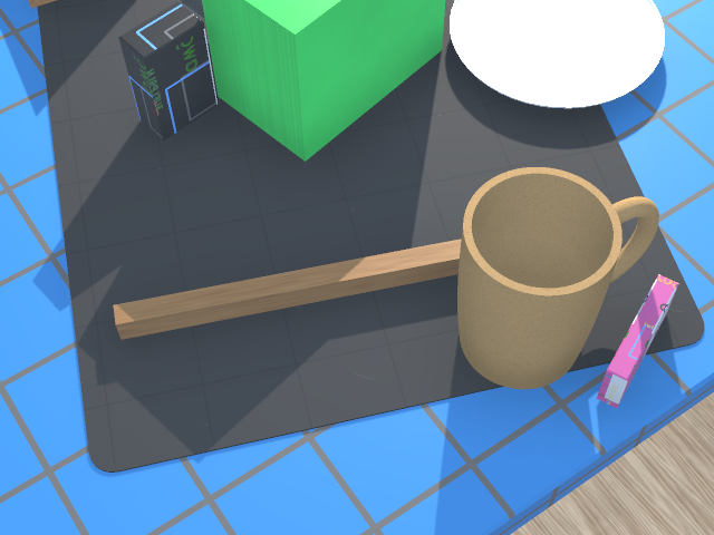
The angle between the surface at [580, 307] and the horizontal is 90 degrees.
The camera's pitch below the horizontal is 56 degrees.
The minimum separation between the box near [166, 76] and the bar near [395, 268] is 4.6 in.
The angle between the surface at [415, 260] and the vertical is 89 degrees.
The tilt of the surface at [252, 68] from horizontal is 90 degrees.
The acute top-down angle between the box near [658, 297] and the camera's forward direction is 32 degrees.
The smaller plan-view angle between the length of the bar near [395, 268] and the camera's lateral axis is 13 degrees.
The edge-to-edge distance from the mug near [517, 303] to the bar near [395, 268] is 0.4 in.
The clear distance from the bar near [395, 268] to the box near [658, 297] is 2.9 in.
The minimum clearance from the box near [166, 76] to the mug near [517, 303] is 7.8 in.
